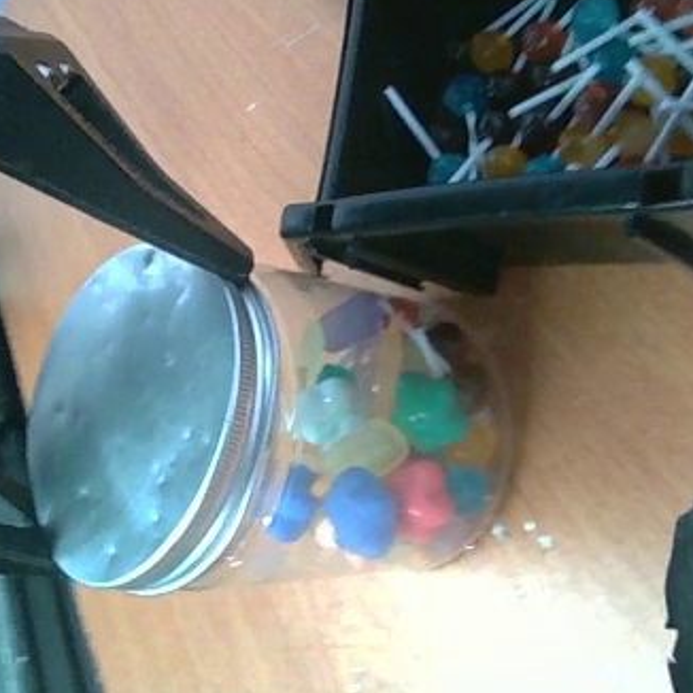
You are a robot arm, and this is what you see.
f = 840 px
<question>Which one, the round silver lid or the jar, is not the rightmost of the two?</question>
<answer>the round silver lid</answer>
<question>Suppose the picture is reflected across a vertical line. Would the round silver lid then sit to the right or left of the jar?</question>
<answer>right</answer>
